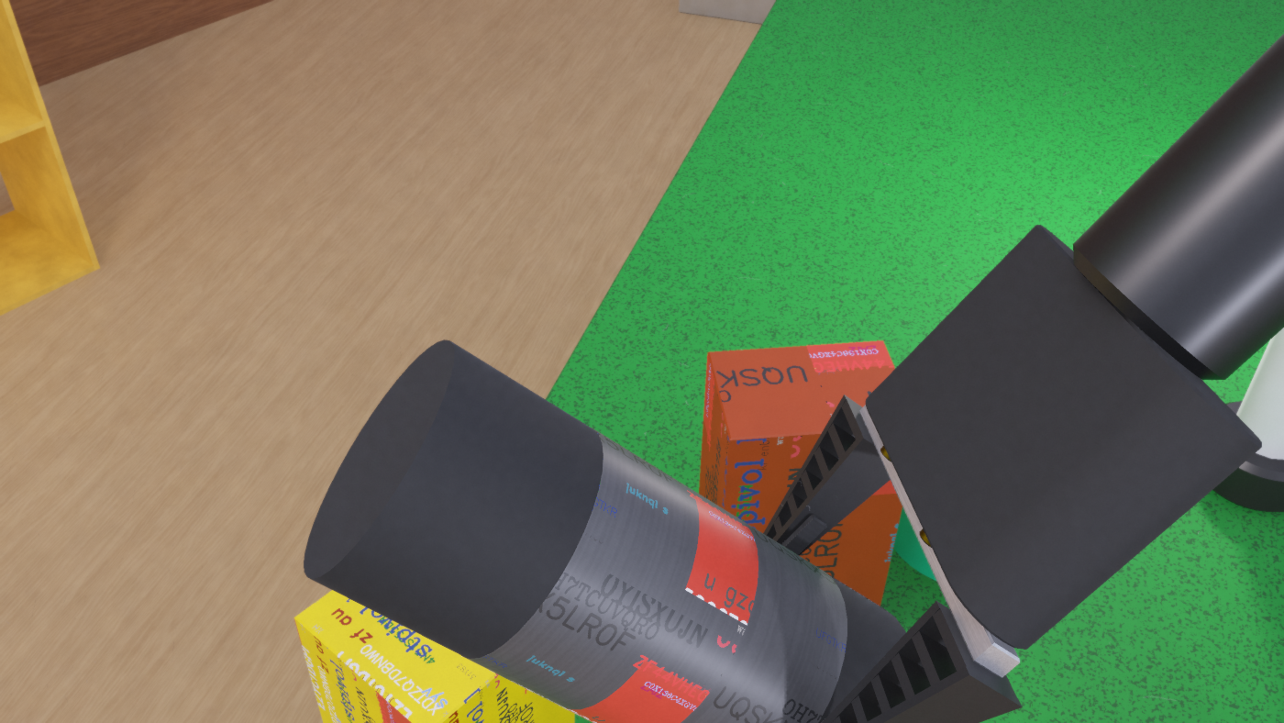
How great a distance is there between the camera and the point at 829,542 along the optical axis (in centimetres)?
61.4

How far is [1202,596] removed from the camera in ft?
2.304

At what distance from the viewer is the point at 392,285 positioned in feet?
6.991

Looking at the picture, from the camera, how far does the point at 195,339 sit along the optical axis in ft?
6.591

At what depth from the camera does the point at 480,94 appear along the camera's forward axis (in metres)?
2.690

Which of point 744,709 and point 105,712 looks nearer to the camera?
point 744,709

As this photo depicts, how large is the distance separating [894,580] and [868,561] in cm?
9.1

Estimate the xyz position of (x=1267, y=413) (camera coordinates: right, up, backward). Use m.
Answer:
(0.382, -0.032, -0.728)

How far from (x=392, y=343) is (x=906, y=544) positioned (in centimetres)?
142.4

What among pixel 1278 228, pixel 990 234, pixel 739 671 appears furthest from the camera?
pixel 990 234

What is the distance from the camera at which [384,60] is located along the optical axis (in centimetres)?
281.4

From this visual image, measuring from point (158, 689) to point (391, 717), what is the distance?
121.9 centimetres

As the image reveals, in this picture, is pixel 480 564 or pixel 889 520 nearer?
pixel 480 564

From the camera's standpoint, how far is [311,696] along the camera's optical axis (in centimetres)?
147.6

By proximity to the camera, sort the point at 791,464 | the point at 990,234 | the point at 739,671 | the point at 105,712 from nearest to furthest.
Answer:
the point at 739,671
the point at 791,464
the point at 990,234
the point at 105,712

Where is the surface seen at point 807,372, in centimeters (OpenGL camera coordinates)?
(8.3, -0.6, -59.5)

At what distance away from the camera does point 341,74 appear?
108.40 inches

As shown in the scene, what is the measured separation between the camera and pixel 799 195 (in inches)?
40.73

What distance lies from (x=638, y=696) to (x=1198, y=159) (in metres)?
0.164

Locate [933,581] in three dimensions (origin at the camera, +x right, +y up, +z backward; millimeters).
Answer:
(173, -130, -709)

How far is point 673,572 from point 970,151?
916 mm

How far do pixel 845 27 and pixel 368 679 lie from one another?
1052 mm
